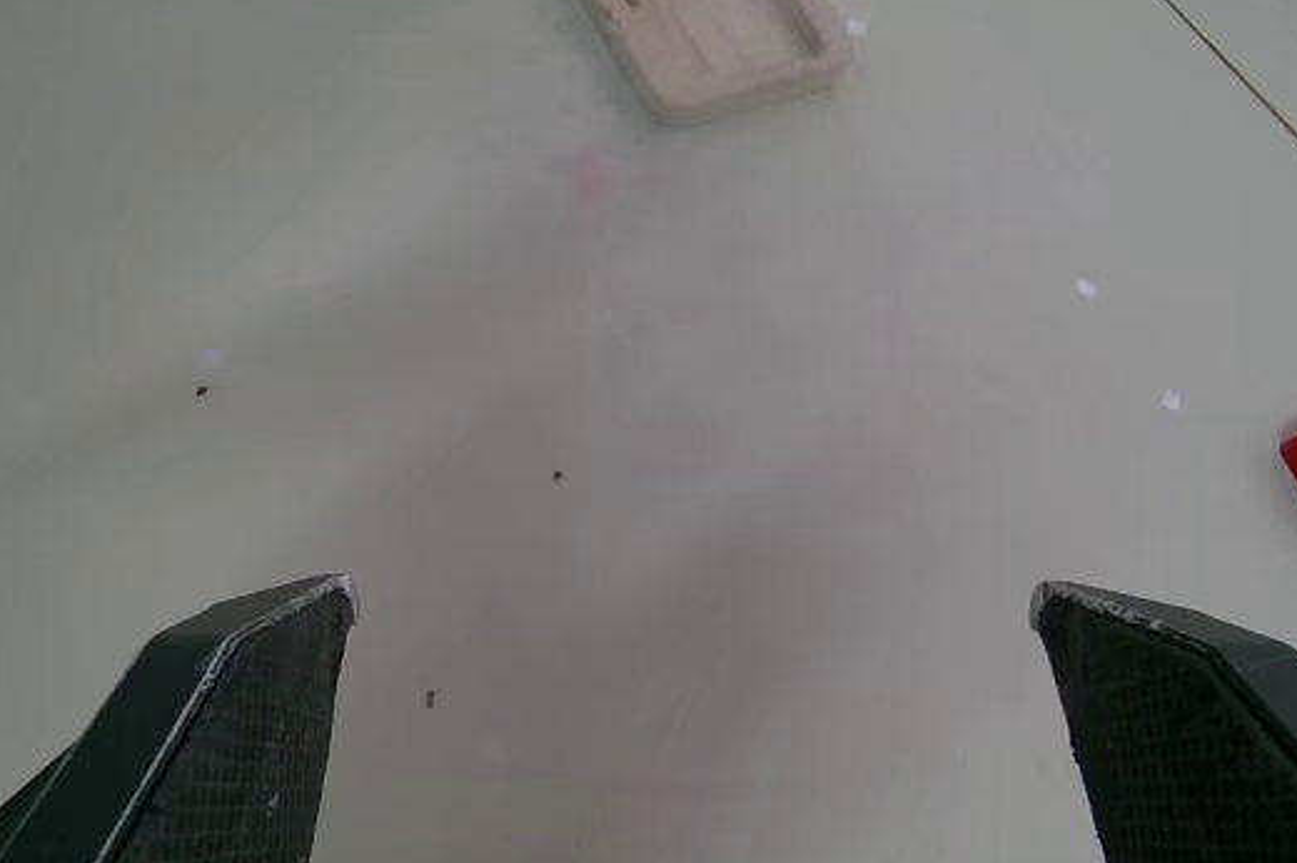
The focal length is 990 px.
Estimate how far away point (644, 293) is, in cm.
21.6
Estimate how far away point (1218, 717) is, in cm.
7.0
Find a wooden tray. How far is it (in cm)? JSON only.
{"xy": [717, 31], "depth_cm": 24.3}
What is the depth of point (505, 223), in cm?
21.6
